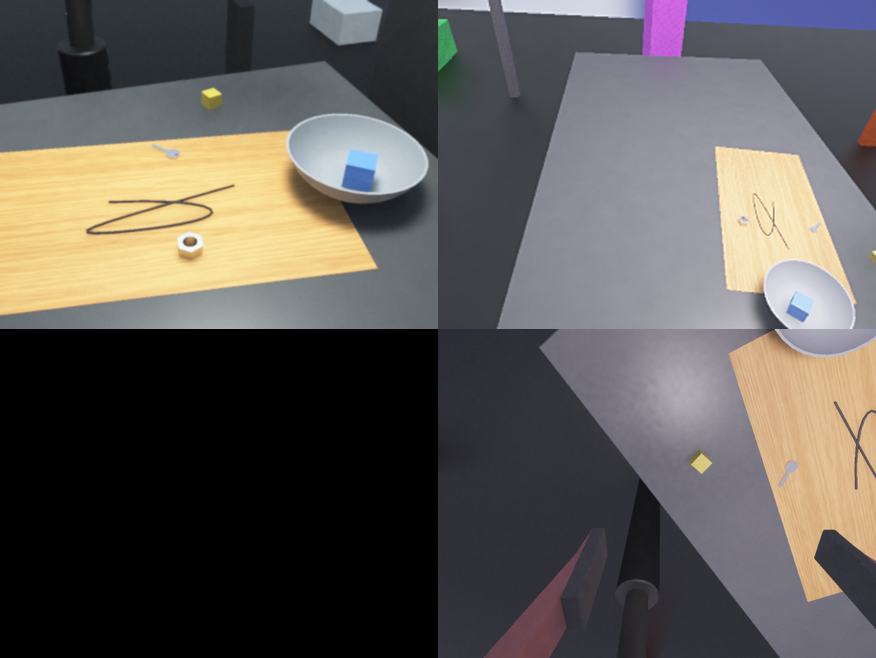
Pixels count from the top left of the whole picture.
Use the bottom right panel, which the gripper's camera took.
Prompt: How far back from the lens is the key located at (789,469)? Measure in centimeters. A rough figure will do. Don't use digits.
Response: forty centimetres

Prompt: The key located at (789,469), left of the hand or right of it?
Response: right

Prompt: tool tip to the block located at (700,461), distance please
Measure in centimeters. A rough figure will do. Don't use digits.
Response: twenty-six centimetres

